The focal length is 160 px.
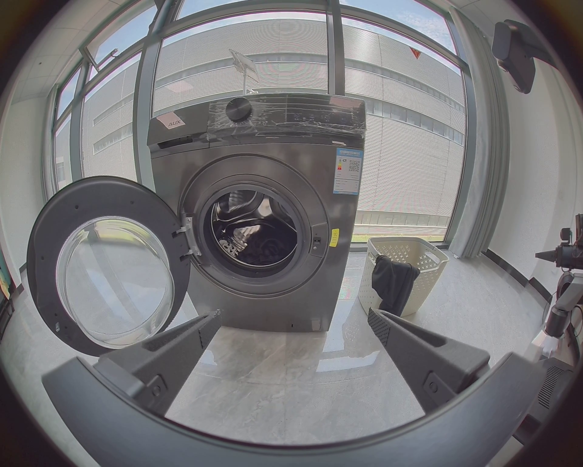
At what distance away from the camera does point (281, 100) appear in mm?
288

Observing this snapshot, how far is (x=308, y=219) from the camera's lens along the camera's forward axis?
416 mm

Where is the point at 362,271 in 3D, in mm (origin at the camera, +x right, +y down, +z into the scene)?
(502, 270, 1040)

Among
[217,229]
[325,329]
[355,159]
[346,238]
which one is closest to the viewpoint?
[355,159]

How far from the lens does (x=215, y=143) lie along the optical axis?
1.070ft

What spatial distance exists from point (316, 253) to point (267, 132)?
340mm

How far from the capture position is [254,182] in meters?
0.373

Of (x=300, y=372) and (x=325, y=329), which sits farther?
(x=325, y=329)

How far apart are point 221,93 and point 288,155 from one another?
3.548 ft

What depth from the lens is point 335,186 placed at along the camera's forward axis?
0.366 metres

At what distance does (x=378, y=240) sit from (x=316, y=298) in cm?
44.8

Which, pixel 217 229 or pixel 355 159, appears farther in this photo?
pixel 217 229

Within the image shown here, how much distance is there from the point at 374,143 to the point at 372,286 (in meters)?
1.037

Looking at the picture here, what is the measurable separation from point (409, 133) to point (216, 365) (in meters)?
1.875

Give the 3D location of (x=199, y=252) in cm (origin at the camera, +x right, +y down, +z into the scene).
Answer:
(-29.7, 6.2, 46.4)

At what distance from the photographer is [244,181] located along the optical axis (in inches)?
14.68

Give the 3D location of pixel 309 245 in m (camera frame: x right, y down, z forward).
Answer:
(0.052, 0.035, 0.444)

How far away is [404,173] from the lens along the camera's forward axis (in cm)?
107.9

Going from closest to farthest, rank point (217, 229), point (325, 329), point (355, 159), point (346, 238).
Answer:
point (355, 159)
point (346, 238)
point (217, 229)
point (325, 329)

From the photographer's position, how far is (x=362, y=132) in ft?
0.984

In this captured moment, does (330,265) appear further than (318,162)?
Yes

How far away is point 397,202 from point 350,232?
1092 mm

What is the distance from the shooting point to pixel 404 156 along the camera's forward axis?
3.368 ft
